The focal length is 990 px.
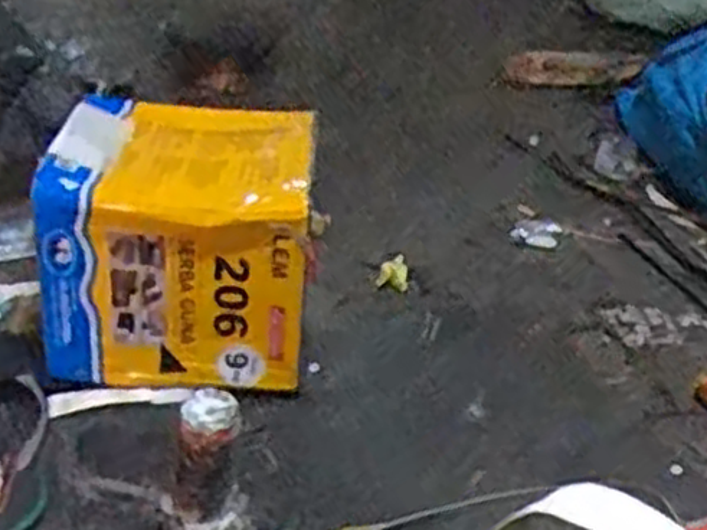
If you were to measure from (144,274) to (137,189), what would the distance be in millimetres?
86

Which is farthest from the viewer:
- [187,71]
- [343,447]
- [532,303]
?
[187,71]

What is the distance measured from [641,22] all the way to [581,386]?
124.1 centimetres

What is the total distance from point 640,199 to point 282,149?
57.5 centimetres

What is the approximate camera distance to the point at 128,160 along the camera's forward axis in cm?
98.2

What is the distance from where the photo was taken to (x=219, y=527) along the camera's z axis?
2.774 feet

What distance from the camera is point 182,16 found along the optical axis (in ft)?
4.625

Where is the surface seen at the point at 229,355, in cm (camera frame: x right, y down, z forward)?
(-12.2, 8.9, 98.6)

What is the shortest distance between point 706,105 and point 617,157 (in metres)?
0.165

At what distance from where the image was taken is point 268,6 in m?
1.733

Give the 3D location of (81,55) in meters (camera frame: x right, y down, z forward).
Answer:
(-0.416, -0.320, 1.531)

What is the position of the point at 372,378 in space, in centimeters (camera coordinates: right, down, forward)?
(2.1, 12.4, 109.3)

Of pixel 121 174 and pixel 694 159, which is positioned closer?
pixel 121 174

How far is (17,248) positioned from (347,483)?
0.518 meters

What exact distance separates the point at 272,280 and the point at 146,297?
12.2cm

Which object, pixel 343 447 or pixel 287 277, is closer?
pixel 287 277

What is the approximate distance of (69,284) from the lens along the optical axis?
92.9cm

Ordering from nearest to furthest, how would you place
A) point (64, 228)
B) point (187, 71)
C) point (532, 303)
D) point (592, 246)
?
point (64, 228) < point (532, 303) < point (592, 246) < point (187, 71)

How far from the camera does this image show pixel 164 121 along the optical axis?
3.306 feet

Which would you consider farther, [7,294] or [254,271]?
[7,294]

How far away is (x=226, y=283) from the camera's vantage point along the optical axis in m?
0.943

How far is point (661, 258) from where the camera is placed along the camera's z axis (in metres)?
1.291

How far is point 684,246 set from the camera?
1.303 metres
